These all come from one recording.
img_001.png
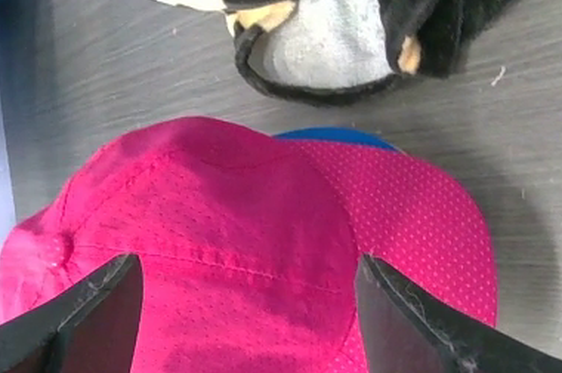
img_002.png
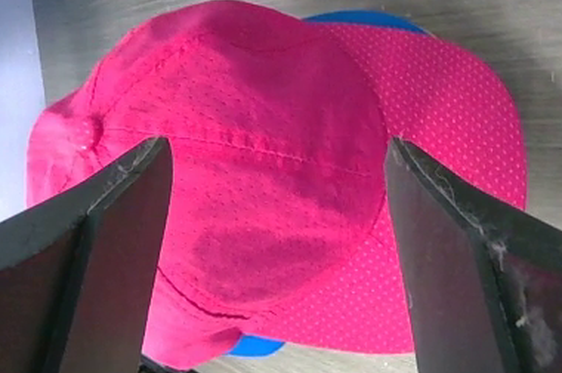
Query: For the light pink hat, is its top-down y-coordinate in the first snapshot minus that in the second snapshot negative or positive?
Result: Positive
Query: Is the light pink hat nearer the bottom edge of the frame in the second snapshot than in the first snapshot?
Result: No
